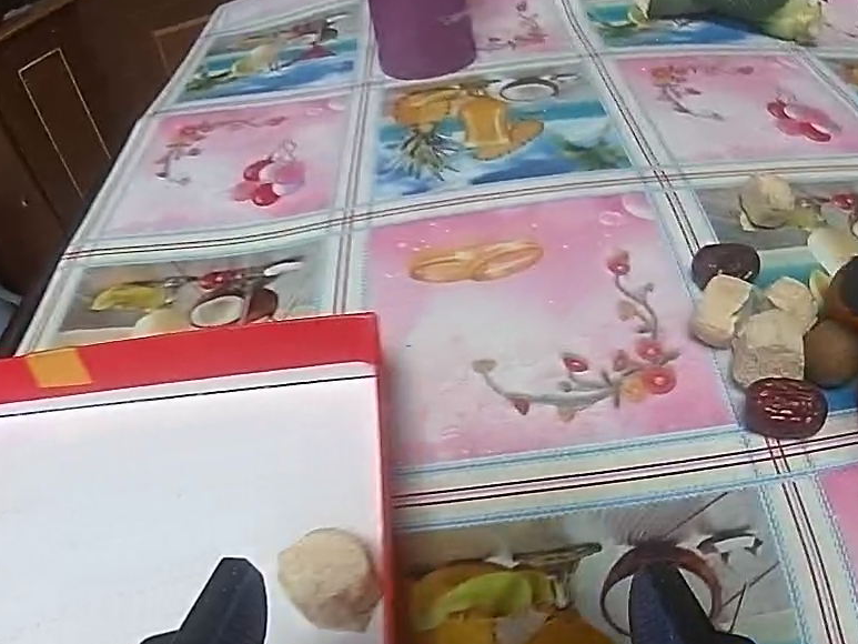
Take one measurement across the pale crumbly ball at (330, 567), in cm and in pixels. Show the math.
Real size ≈ 2.8 cm
Endpoints: (330, 527), (330, 630)
Size in pixels = 630 − 527 = 103 px
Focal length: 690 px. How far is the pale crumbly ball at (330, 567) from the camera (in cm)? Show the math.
Depth = focal length × real size / size in pixels = 690 × 2.8 / 103 = 18.8 cm
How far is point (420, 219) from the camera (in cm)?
29.9
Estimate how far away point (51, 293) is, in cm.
29.4
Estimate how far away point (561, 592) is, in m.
0.184
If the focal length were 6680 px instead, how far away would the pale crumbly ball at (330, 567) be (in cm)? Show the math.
Depth = focal length × real size / size in pixels = 6680 × 2.8 / 103 = 181.6 cm
